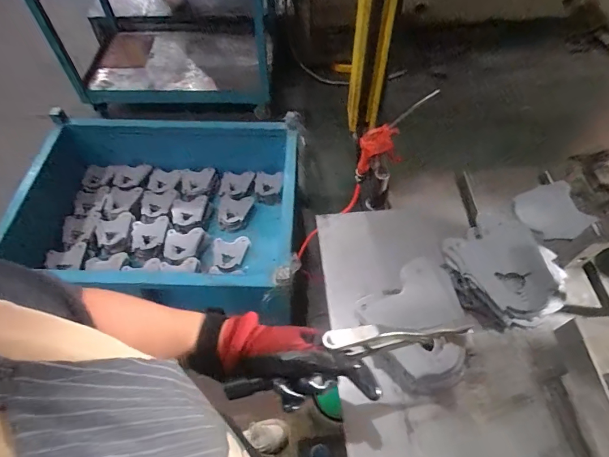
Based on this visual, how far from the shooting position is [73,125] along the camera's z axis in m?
1.624

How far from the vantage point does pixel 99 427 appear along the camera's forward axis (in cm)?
22.0

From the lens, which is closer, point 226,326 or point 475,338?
point 226,326

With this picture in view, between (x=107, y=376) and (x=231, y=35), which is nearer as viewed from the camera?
(x=107, y=376)

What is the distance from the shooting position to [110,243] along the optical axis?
1513 millimetres

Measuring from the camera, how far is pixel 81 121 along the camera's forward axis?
1625 mm

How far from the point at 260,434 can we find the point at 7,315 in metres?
0.440

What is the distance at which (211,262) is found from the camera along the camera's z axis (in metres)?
1.543

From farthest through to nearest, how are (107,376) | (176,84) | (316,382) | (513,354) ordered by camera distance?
(176,84) → (513,354) → (316,382) → (107,376)

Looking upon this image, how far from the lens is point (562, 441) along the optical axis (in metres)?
0.502

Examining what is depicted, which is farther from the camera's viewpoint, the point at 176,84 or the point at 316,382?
the point at 176,84

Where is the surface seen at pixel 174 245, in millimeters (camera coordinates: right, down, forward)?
(-507, 67, 1524)

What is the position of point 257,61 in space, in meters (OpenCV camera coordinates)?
(-0.284, -1.019, 2.387)

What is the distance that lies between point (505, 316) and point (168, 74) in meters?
2.270

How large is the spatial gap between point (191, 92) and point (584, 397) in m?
2.120

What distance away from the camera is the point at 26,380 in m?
0.201

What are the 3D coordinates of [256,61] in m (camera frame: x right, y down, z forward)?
(-0.292, -1.019, 2.396)

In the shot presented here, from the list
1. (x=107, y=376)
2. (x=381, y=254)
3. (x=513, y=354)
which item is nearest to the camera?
(x=107, y=376)

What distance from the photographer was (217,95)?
83.18 inches

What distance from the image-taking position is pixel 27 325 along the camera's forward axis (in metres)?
0.224

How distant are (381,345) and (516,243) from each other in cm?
31.0

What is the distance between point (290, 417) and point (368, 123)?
535mm

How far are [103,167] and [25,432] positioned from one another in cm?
172.8
